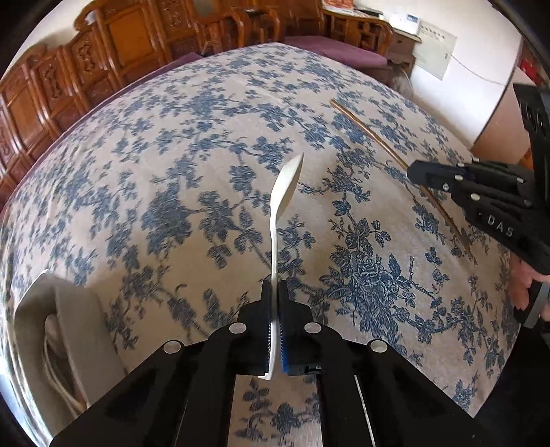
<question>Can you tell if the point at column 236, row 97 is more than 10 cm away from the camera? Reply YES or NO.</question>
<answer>YES</answer>
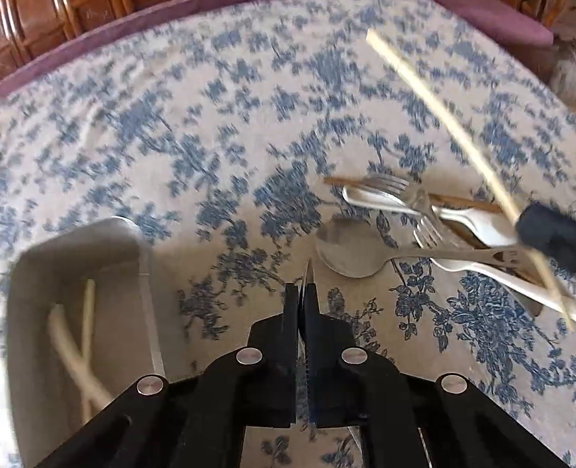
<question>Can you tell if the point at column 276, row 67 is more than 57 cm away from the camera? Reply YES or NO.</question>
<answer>NO</answer>
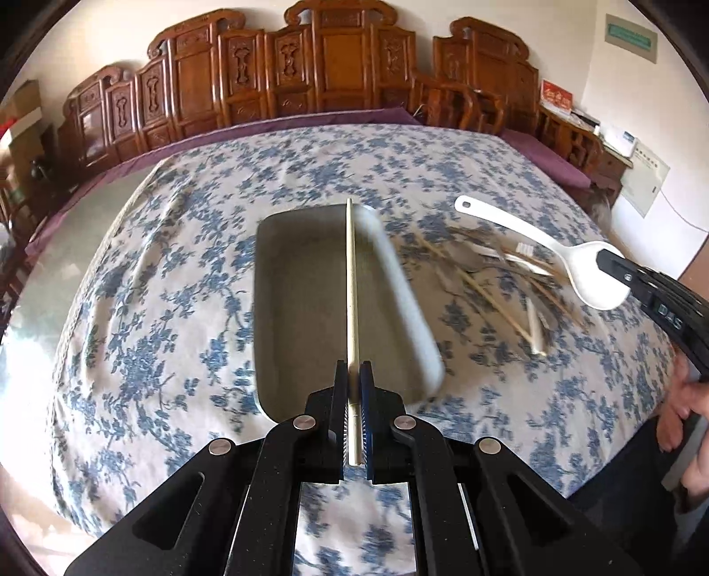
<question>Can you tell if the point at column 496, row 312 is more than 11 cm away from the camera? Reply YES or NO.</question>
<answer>YES</answer>
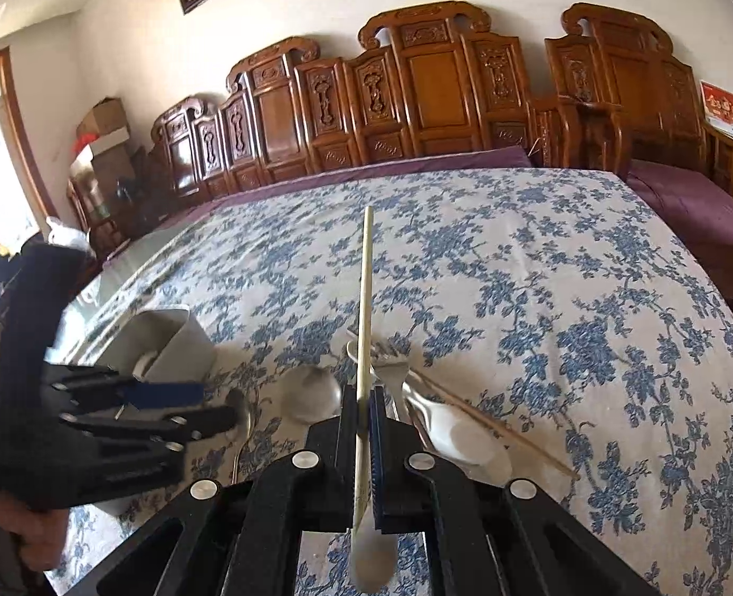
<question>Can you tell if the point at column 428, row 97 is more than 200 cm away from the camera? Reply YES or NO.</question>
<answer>NO</answer>
